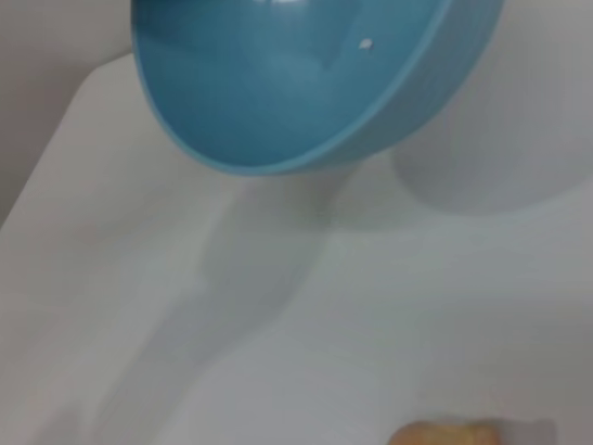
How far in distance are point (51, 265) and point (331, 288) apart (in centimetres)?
33.0

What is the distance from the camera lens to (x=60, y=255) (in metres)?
0.587

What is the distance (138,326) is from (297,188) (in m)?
0.152

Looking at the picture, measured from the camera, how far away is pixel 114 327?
477 mm

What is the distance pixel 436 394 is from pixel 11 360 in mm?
404

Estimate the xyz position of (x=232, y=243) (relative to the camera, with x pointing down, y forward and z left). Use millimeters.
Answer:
(14, 431, 42)

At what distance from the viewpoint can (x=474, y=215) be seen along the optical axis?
313 mm

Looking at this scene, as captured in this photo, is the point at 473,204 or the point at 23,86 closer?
the point at 473,204

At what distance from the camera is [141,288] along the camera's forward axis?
47.8 cm

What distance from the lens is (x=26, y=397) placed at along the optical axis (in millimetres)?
511

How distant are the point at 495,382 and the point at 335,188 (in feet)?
0.517

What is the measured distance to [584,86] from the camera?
30.1 centimetres

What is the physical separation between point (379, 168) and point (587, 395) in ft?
0.555

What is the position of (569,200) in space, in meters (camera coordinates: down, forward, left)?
(-0.010, 0.283, -0.118)

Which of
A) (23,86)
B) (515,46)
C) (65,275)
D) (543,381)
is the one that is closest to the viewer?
(543,381)

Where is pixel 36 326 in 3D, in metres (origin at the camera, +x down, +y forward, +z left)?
(0.086, 0.555, 0.216)

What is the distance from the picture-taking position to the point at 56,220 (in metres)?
0.624

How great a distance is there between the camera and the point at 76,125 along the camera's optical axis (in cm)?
69.6

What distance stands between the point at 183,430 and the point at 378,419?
0.437 ft

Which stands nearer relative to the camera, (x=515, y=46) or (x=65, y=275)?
(x=515, y=46)

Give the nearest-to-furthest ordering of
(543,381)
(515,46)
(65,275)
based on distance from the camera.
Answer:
1. (543,381)
2. (515,46)
3. (65,275)

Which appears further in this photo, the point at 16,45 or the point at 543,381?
the point at 16,45

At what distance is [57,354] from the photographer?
51.0 centimetres
